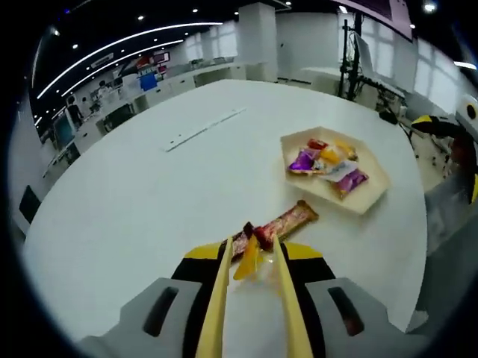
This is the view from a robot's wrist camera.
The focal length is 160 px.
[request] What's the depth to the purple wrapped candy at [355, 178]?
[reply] 21.1 cm
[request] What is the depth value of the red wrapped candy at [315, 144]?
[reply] 29.1 cm
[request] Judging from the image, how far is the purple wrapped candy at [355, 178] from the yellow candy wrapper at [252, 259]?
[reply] 19.6 cm
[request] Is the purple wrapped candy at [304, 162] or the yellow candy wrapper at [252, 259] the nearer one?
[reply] the yellow candy wrapper
